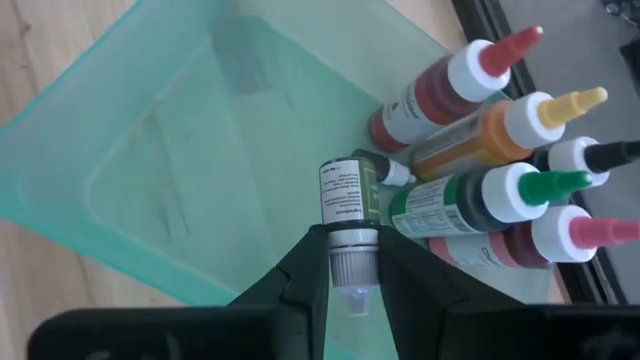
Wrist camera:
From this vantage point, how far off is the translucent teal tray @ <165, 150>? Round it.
19 cm
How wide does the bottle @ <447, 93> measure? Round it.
3 cm
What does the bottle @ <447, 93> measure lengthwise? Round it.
12 cm
